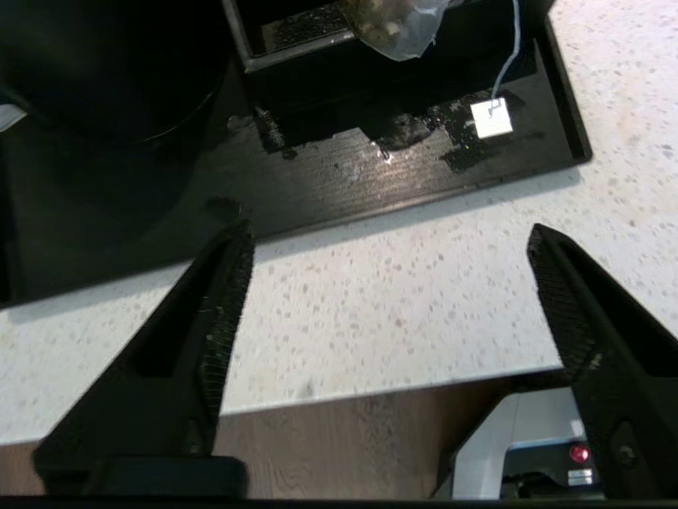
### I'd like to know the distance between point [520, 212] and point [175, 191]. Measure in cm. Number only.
20.8

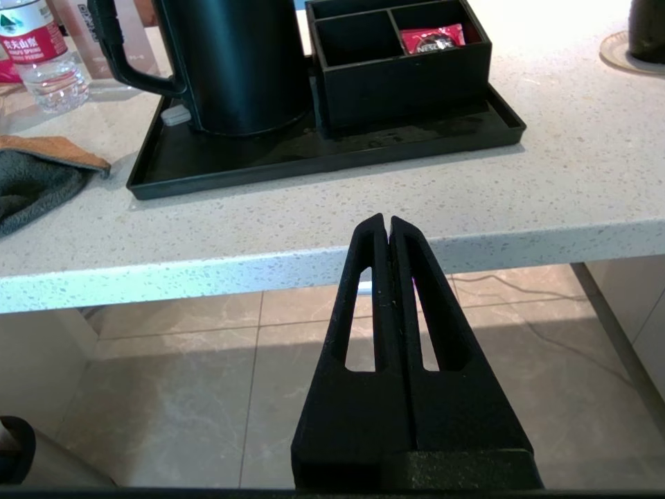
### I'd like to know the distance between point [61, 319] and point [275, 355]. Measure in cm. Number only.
60.8

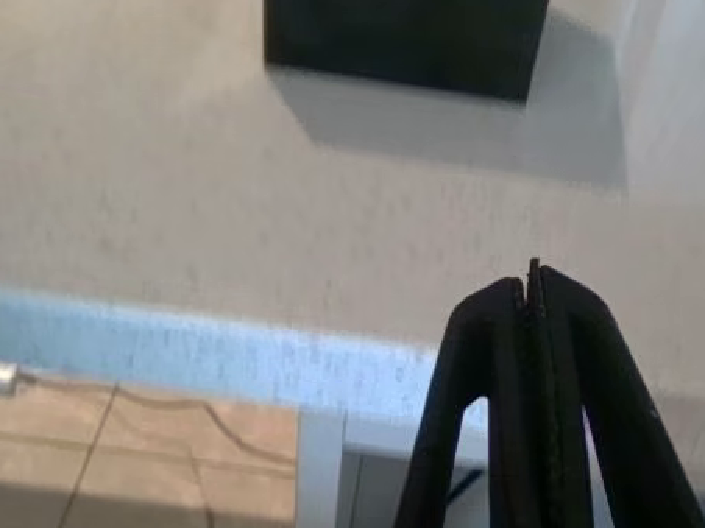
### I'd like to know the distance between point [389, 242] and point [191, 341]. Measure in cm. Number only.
8.2

